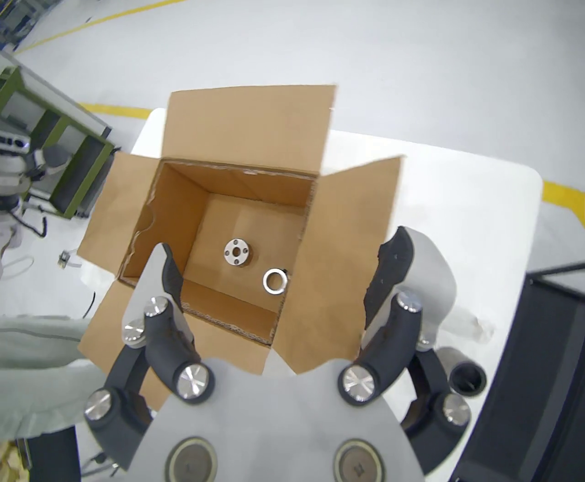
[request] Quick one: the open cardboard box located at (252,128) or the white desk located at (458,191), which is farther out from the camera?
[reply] white desk
